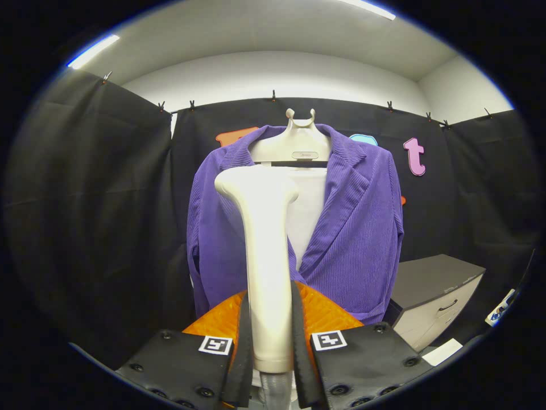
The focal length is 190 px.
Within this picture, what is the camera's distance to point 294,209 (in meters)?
0.338

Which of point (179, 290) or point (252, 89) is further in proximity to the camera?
point (252, 89)

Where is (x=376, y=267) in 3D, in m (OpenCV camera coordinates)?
(0.203, 0.139, 0.305)

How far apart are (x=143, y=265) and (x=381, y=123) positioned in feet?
5.580

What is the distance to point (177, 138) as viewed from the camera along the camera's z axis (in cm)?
106.0

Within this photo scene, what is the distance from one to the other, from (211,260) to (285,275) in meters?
0.253

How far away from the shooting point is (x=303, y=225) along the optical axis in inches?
13.08

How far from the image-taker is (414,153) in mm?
924

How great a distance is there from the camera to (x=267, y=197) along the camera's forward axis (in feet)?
0.472

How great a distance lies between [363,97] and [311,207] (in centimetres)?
132.1

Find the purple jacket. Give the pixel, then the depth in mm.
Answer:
[352, 228], 314 mm

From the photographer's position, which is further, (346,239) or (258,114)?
(258,114)

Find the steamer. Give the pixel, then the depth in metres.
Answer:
[262,251], 0.122 metres

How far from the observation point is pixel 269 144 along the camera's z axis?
0.378 meters

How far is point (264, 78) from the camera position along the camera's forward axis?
1.109m

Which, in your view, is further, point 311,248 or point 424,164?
point 424,164

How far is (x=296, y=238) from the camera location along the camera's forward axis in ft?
1.082

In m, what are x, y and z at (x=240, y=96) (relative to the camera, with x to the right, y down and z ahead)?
(-0.227, -0.891, 1.106)

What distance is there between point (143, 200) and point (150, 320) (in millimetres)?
778
